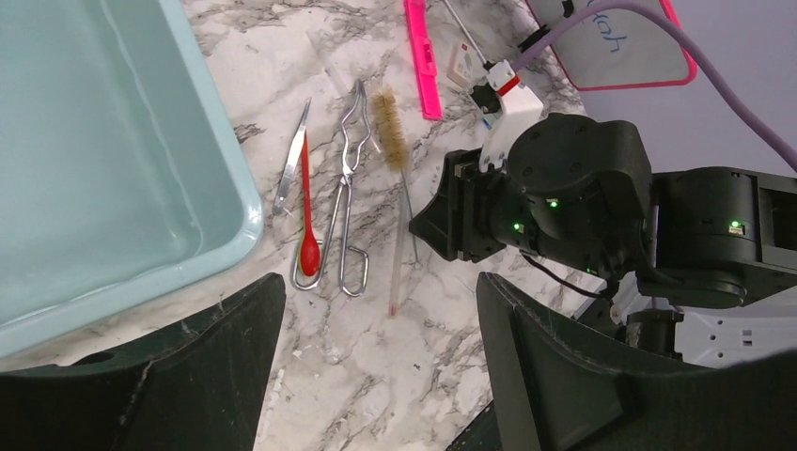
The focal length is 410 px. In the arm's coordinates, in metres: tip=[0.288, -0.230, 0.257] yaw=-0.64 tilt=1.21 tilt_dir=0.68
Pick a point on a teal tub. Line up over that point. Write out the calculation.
Teal tub: pixel (131, 210)
Spot straight below the gripper: (239, 315)
Error right in the image ~ -0.089 m
Error up in the image ~ 0.077 m
Image right, in the arm's axes = (cos(yaw), sin(yaw)) = (cos(-0.64), sin(-0.64)) = (0.802, -0.597)
Image up, in the arm's axes = (-sin(yaw), cos(yaw)) = (0.597, 0.802)
Move = error right * image right + error up * image up = -0.089 * (0.802, -0.597) + 0.077 * (0.597, 0.802) = (-0.025, 0.115) m
Goal = tip + move = (0.288, -0.230) + (-0.025, 0.115) = (0.263, -0.115) m
Distance to move = sqrt((-0.025)**2 + 0.115**2) = 0.118 m
Already lined up (within 0.02 m)? 0.118 >= 0.02, so no
